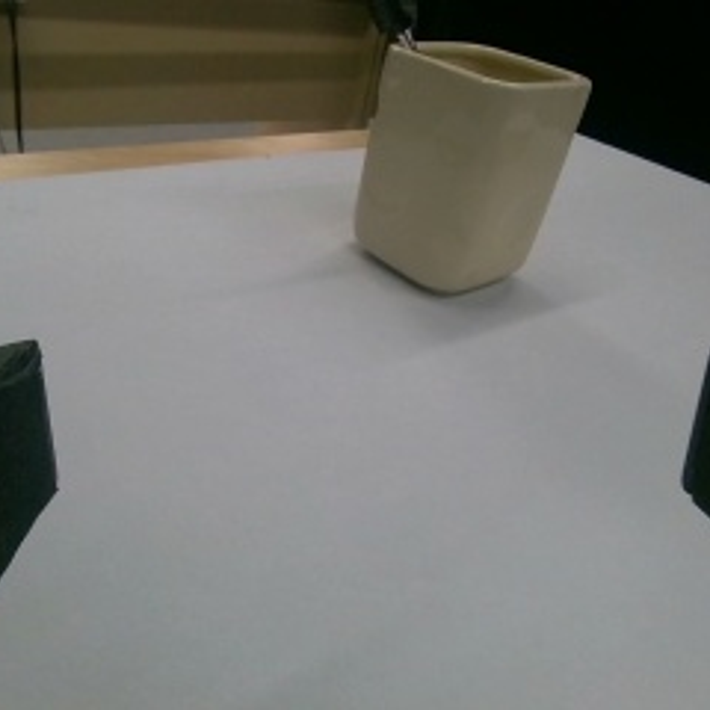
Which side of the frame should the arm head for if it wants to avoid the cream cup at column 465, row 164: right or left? left
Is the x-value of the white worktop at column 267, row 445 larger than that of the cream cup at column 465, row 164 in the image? no
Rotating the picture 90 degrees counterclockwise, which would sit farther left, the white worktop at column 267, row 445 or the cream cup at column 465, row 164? the cream cup
